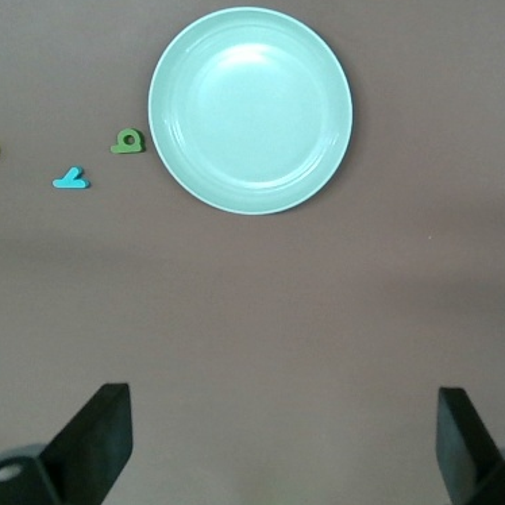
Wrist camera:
Does the green plate fit in 0.085 m of space side to side?
A: Yes
B: No

B

